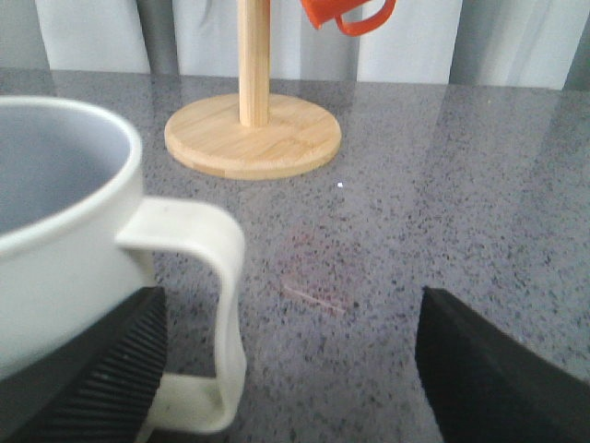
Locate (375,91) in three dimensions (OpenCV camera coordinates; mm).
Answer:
(82, -116, 444)

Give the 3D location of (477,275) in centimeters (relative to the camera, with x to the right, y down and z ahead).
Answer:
(9.2, 3.2, 22.7)

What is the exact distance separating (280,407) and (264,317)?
0.140 ft

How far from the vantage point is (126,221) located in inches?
4.17

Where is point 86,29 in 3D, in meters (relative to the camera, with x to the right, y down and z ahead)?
(-0.202, -0.178, 0.449)

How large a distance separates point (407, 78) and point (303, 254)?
0.303 m

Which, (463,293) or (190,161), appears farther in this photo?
(190,161)

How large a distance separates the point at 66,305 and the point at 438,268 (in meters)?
0.180

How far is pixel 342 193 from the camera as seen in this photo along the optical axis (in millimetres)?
286

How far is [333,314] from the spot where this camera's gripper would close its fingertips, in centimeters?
8.8

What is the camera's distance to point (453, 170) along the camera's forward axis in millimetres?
318

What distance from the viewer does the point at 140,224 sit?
0.108 metres

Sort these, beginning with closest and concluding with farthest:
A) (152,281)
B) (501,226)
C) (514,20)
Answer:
(152,281), (501,226), (514,20)

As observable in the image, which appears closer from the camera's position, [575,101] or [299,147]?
[299,147]

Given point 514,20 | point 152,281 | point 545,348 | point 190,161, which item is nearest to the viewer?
point 152,281

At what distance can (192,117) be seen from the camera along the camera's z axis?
34.8 cm

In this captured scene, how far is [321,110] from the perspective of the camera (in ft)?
1.212

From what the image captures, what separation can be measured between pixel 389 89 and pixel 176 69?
22.8 cm

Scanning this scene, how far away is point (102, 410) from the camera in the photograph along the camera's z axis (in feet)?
0.252

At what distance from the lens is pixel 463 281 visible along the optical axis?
0.729 feet

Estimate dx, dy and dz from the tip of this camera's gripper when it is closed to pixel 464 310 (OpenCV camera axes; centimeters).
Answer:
(3.4, -1.1, -1.9)

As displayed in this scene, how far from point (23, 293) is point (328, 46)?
42.0 cm

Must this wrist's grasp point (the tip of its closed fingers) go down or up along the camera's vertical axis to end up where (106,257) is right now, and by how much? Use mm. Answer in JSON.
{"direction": "up", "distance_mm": 22}

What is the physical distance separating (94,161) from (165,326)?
6.3 cm

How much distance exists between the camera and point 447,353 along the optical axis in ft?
0.300

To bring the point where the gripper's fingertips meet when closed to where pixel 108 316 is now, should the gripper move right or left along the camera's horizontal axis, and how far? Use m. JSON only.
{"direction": "left", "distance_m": 0.042}

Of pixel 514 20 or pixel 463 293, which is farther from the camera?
pixel 514 20
